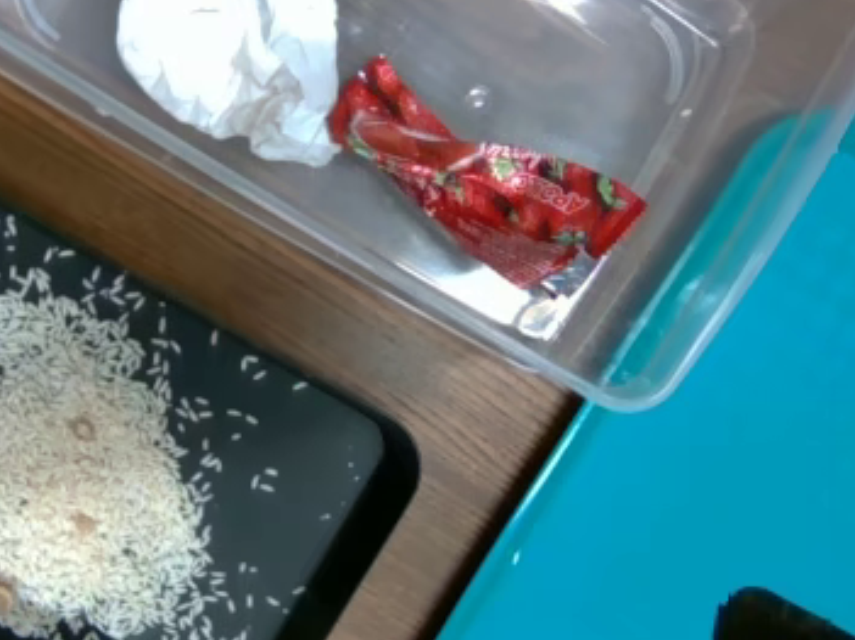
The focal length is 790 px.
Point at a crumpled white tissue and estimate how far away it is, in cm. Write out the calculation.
Location: (218, 23)
Opposite edges: (117, 35), (336, 32)
Size in the image = sqrt((336 - 117)^2 + (35 - 32)^2) = 219 px
Actual size: about 8.5 cm
Distance = focal length * actual size / size in the image = 790 * 8.5 / 219 = 30.7 cm
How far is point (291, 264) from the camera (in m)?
0.356
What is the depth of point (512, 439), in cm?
37.0
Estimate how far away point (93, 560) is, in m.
0.358
